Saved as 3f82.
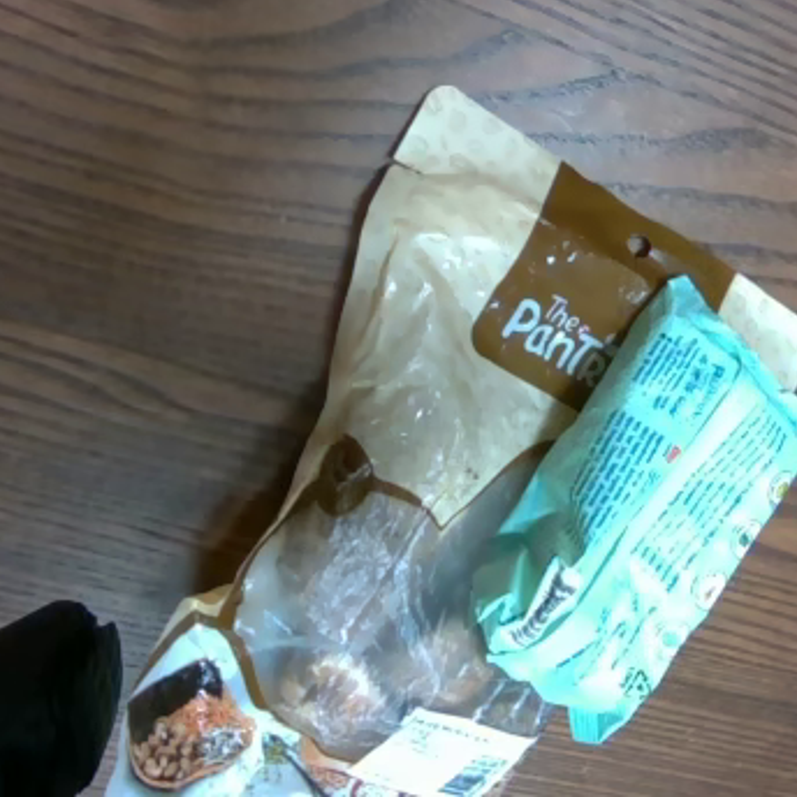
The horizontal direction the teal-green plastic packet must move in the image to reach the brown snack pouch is left.
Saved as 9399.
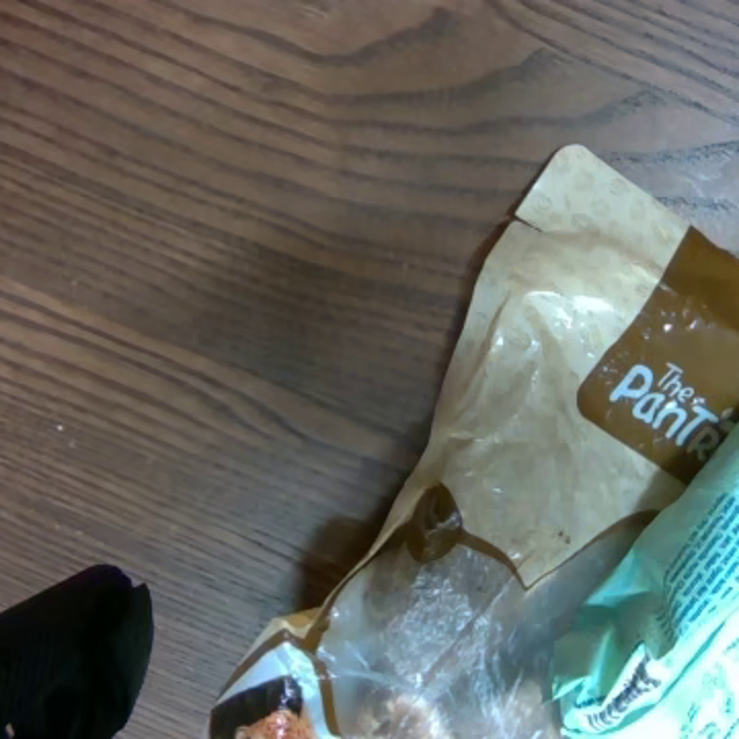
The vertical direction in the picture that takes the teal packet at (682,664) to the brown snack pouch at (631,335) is up.
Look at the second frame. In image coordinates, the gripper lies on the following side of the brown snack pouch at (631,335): left.
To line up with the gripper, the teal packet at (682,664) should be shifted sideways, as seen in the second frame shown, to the left.
